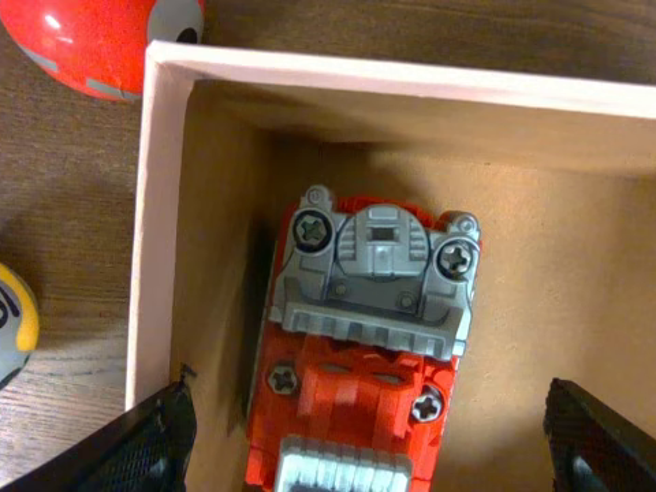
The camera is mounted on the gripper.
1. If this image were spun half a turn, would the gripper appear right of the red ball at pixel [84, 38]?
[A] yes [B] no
B
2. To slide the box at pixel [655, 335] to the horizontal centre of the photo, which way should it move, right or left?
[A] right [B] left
B
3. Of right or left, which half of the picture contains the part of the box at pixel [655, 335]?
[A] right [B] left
A
